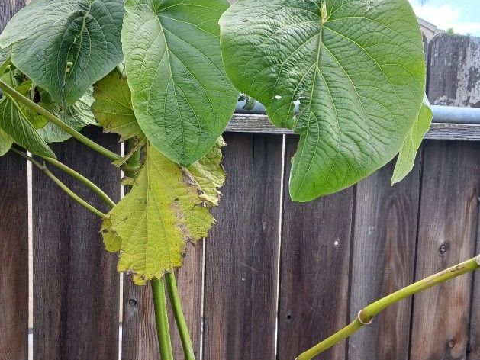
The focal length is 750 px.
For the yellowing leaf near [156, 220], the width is 16.1 cm.
